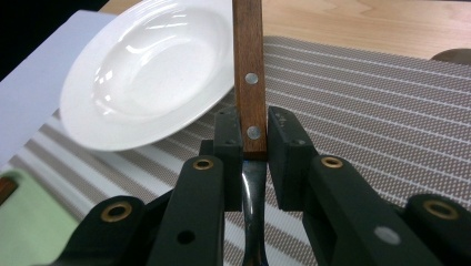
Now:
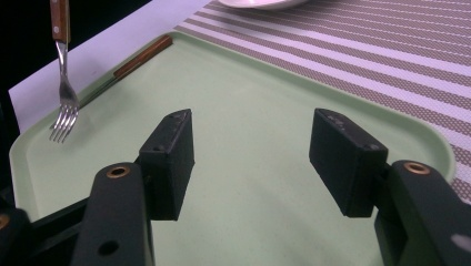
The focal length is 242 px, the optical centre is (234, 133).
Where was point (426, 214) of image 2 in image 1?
on the gripper
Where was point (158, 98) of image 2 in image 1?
out of view
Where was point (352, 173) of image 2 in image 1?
on the gripper
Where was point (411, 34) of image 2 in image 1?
hidden
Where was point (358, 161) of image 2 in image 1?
on the gripper
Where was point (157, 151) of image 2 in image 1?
on the gripper
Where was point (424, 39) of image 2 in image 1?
hidden
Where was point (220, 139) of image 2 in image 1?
out of view
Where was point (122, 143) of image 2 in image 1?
out of view
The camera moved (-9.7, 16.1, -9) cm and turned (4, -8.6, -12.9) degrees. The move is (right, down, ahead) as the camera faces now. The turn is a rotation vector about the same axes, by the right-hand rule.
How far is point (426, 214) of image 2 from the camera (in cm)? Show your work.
In image 1: it moves with the camera, so can't triangulate
Depth by eye ≈ 5.6 cm
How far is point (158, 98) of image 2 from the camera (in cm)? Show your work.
In image 1: out of view, so can't triangulate
Depth by eye ≈ 28.5 cm
